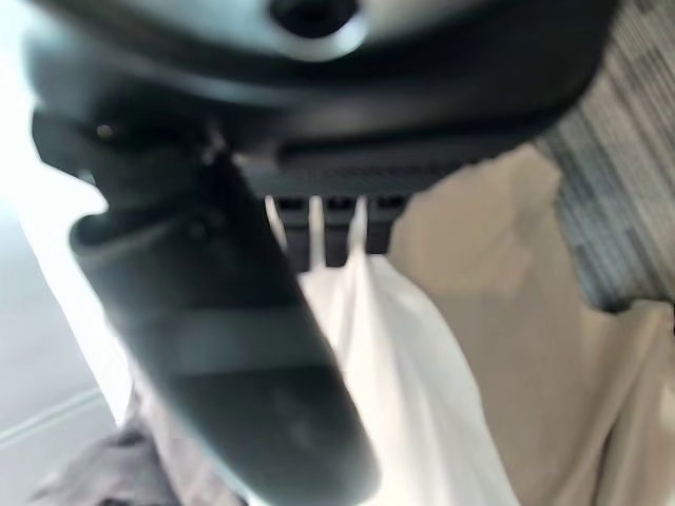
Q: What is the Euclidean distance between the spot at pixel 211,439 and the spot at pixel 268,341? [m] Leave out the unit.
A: 0.025
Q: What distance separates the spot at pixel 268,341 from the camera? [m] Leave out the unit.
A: 0.069
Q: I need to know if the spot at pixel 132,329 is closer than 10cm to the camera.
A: Yes.
